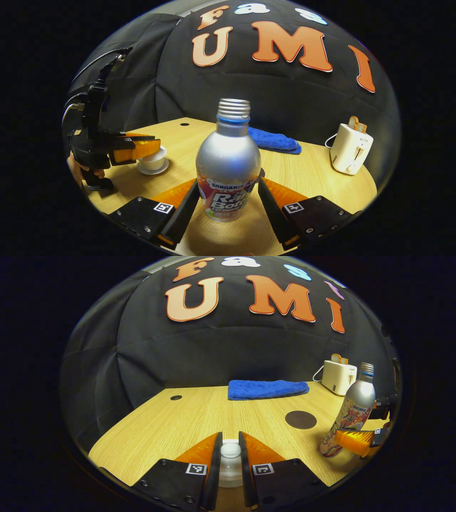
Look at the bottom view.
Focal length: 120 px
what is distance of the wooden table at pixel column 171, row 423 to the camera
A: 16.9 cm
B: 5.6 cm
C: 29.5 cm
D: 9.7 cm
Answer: C
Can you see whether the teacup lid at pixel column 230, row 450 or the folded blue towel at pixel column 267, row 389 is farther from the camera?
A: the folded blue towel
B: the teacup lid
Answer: A
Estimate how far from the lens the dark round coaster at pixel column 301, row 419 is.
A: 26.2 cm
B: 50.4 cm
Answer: A
